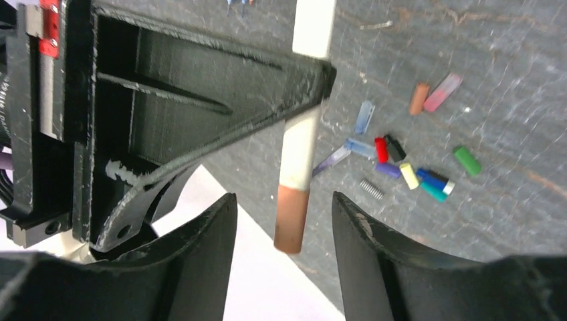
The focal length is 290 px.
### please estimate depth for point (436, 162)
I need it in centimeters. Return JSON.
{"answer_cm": 31.9}

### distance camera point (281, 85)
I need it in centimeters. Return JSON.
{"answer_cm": 9.8}

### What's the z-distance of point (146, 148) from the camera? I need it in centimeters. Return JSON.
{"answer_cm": 12.2}

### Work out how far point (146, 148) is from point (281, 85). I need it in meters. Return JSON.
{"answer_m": 0.066}

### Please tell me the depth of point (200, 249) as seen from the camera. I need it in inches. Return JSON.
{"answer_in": 3.4}

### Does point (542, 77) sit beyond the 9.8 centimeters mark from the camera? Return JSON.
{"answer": true}

